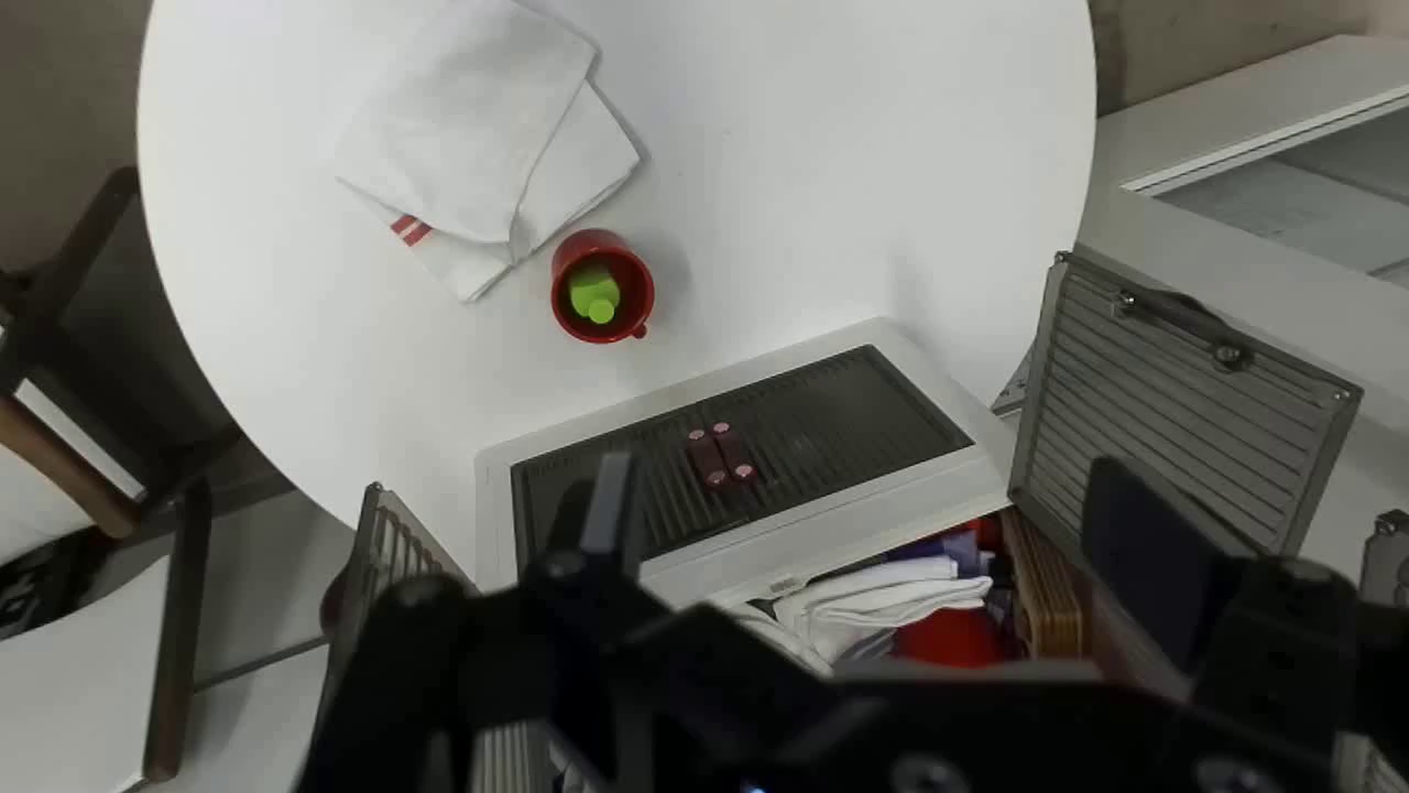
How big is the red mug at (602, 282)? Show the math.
Actual size ≈ 10.4 cm
Edges: (602, 229), (602, 343)
Apparent size = 343 − 229 = 114 px
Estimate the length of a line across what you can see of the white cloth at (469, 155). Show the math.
Actual size ≈ 23.1 cm
Edges: (394, 231), (585, 42)
Apparent size = √((585 − 394)² + (231 − 42)²) = 269 px
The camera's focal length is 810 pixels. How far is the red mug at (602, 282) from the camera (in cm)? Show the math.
Depth = focal length × actual size / apparent size = 810 × 10.4 / 114 = 73.9 cm
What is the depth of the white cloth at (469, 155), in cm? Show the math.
Depth = focal length × actual size / apparent size = 810 × 23.1 / 269 = 69.6 cm
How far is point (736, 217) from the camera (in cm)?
78.2
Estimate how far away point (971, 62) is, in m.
0.759
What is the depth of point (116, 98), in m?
1.050
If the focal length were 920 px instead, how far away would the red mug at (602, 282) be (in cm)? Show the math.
Depth = focal length × actual size / apparent size = 920 × 10.4 / 114 = 83.9 cm
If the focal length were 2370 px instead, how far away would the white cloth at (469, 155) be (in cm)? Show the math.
Depth = focal length × actual size / apparent size = 2370 × 23.1 / 269 = 203.5 cm
